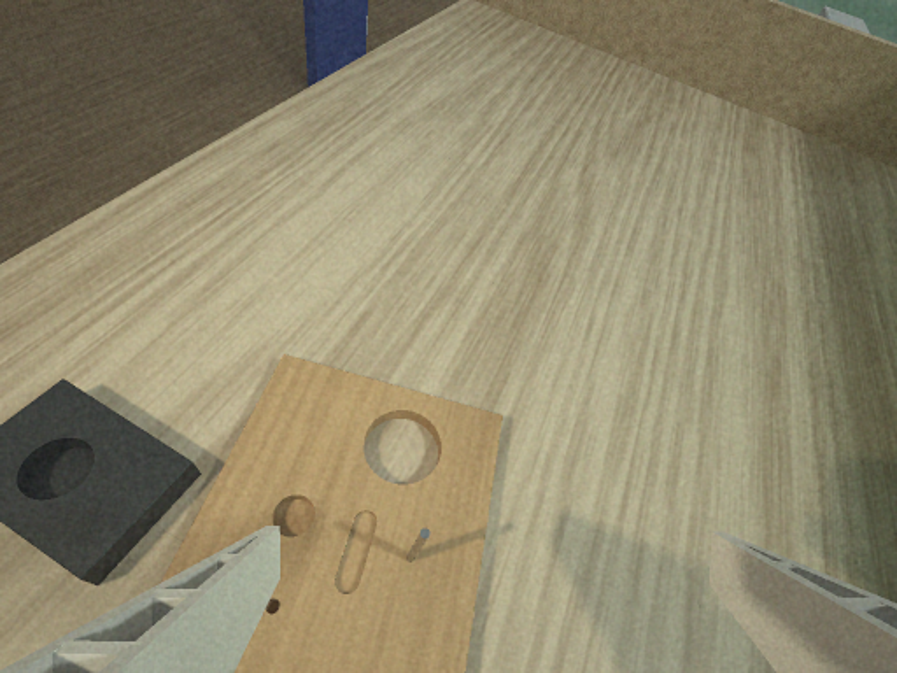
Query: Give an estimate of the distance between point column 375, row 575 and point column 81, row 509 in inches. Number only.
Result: 5
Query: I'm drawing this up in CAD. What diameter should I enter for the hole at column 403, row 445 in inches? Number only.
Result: 2
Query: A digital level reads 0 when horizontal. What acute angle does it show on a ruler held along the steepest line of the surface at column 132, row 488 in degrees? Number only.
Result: 0
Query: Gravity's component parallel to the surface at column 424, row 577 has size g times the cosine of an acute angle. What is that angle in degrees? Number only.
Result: 90
